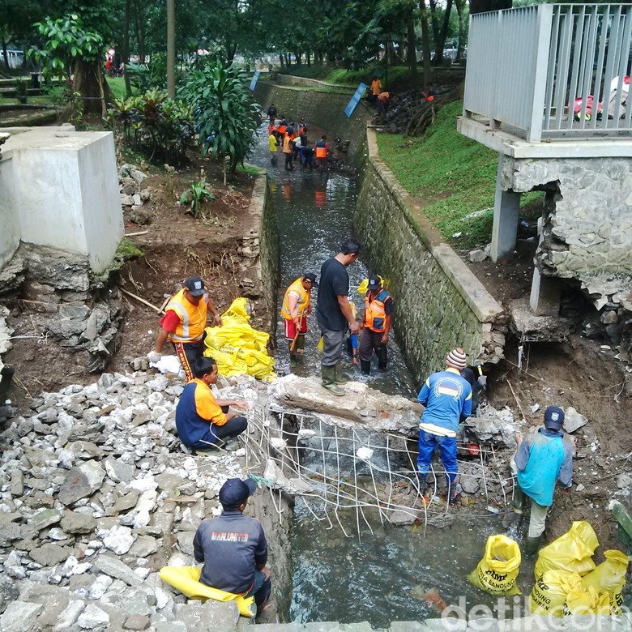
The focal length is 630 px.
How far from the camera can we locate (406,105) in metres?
22.3

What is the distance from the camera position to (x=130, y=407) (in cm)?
650

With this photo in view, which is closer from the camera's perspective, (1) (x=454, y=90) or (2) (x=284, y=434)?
(2) (x=284, y=434)

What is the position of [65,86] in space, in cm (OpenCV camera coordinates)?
(-628, -576, 1588)

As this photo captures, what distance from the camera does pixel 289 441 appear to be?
7617mm

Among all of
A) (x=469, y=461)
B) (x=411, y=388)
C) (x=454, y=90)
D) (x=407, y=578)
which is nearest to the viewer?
(x=407, y=578)

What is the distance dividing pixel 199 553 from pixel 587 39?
6270 millimetres

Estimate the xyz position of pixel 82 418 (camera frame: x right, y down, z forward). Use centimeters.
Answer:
(-230, 101, 624)

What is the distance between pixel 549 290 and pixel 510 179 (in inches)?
58.9

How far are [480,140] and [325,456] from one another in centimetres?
430

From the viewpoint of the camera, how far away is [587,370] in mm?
7023

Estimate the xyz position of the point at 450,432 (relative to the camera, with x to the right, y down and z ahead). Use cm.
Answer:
(135, 117, 636)

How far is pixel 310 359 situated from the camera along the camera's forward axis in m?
10.2

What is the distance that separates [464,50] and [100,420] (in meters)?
32.9

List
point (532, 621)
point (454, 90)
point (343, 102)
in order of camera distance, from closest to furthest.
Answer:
point (532, 621) → point (454, 90) → point (343, 102)

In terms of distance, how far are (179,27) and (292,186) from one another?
1016 centimetres

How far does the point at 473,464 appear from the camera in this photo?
6934mm

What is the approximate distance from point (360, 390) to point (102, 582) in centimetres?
394

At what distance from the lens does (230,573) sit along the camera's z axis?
4.20m

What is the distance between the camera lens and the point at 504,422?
7.07 meters

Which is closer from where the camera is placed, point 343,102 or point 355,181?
point 355,181

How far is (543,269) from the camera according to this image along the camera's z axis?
7086 millimetres

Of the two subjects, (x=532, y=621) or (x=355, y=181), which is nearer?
(x=532, y=621)
